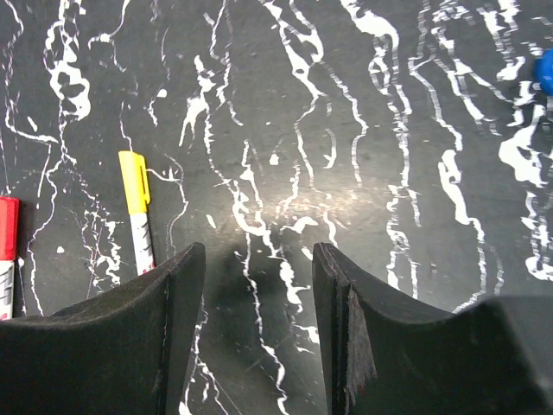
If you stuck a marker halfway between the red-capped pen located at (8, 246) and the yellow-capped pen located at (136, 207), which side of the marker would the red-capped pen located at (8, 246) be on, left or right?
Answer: left
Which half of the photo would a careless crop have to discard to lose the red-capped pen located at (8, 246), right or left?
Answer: left
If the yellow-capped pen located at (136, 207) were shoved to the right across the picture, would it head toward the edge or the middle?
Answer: the middle
